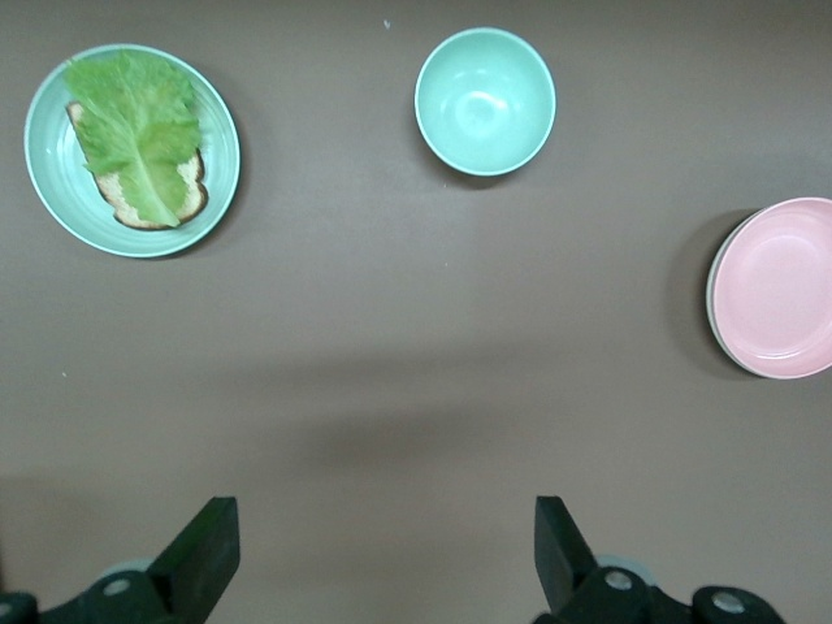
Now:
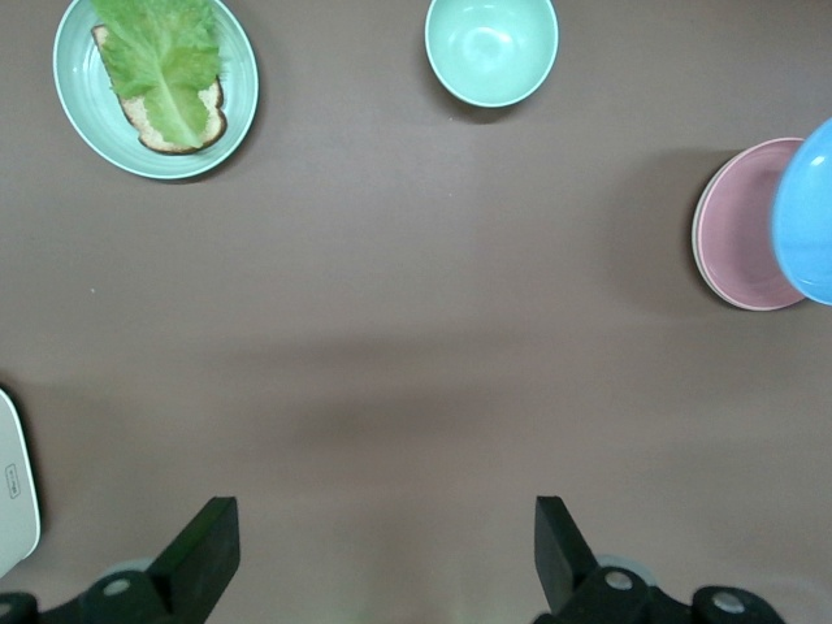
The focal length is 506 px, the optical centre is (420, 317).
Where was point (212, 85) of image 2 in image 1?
[192, 158]
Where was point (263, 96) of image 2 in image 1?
[245, 167]
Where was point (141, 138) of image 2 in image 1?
[116, 215]
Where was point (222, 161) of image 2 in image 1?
[204, 236]
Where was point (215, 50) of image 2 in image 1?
[194, 123]
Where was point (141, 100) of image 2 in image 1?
[116, 176]
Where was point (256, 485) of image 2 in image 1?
[241, 581]
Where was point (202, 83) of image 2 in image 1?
[181, 157]
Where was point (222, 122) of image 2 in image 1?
[203, 196]
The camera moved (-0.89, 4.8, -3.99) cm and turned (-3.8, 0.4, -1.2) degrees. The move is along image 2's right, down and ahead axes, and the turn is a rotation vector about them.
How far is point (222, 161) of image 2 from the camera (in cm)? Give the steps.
In image 1: (204, 236)
Lens distortion: small
Without the rotation = (204, 236) rotated by (3.8, -0.4, 1.2) degrees = (199, 196)
Parallax in y = 196 - 161 = 35 px
Pixels from centre = 196 - 317 = -121 px
Depth = (focal length × move down - pixels from centre × move ahead) / parallax = (506 × 4.8 - (-121) × (-3.99)) / 35 = (2428.8 - 482.79) / 35 = 1946.01 / 35 = 55.6 cm
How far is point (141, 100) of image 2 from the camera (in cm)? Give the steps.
In image 1: (116, 176)
Lens distortion: small
Without the rotation = (116, 176) rotated by (3.8, -0.4, 1.2) degrees = (108, 132)
Parallax in x = 108 - 141 = -33 px
Pixels from centre = 108 - 420 = -312 px
Depth = (focal length × move right - pixels from centre × move ahead) / parallax = (506 × (-0.89) - (-312) × (-3.99)) / (-33) = (-450.34 - 1244.88) / (-33) = -1695.22 / (-33) = 51.4 cm
